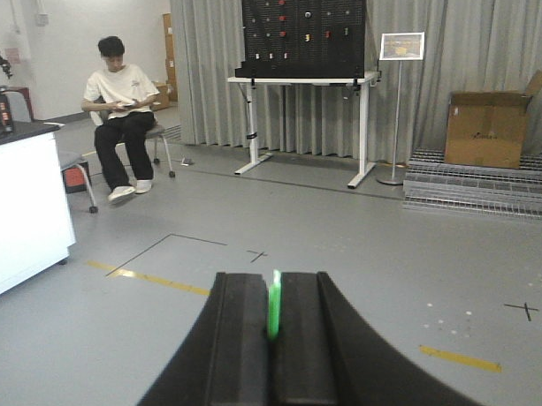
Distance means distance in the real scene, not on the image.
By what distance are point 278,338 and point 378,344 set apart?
0.065 ft

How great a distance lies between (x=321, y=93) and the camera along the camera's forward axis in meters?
3.887

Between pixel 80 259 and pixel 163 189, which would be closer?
pixel 80 259

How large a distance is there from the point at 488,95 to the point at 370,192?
1.002 metres

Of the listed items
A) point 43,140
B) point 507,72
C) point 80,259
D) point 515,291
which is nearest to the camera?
point 515,291

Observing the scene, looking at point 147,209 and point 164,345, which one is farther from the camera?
point 147,209

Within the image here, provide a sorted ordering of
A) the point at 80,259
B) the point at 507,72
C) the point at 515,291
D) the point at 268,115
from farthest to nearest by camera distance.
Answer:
the point at 268,115
the point at 507,72
the point at 80,259
the point at 515,291

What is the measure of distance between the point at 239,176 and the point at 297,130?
795 mm

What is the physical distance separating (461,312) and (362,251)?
645mm

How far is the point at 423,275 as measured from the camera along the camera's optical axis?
2157mm

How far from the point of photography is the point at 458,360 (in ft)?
5.332

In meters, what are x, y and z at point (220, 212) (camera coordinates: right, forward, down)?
(-0.346, 3.009, 0.064)

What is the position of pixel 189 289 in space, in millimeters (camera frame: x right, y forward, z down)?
(-392, 2130, 417)

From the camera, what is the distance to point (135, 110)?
3451 millimetres

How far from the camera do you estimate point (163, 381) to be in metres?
0.076

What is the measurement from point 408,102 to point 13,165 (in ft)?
9.409

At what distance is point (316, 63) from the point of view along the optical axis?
3.176m

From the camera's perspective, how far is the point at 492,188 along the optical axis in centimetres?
290.3

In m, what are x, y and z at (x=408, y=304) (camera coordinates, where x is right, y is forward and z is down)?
(0.602, 1.942, 0.448)

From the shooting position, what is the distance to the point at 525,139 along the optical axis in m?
3.353

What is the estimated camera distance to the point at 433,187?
300.3cm

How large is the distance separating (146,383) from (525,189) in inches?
100.82

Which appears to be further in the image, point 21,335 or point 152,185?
point 152,185
